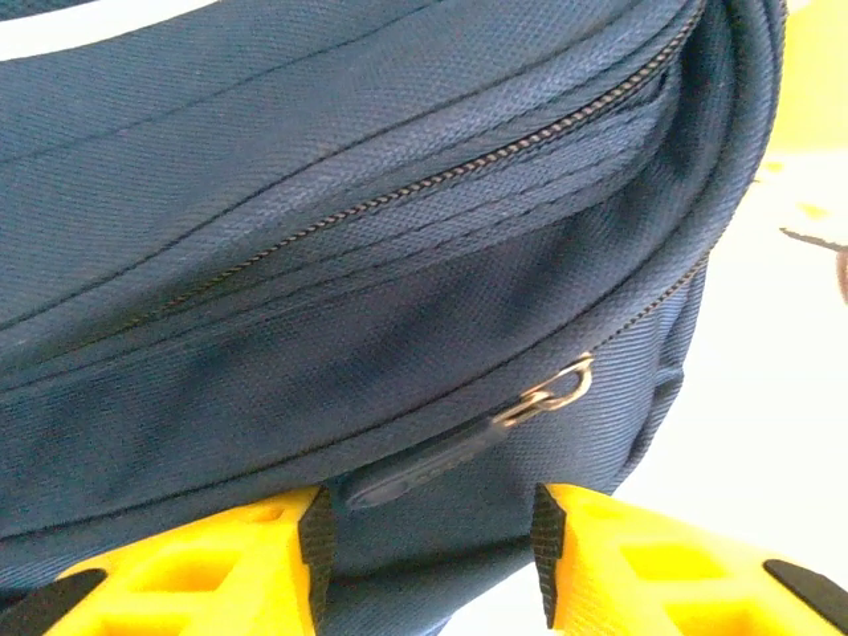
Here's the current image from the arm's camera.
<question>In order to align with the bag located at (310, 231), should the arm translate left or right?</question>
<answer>left</answer>
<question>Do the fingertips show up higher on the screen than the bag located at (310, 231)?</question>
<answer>no</answer>
